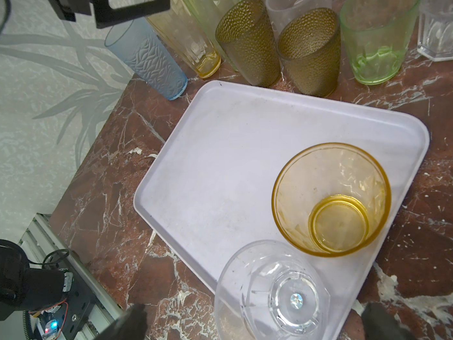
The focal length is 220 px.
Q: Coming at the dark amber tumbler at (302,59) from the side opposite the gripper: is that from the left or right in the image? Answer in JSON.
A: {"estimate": "right"}
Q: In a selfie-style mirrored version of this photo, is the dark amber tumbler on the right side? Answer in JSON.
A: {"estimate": "no"}
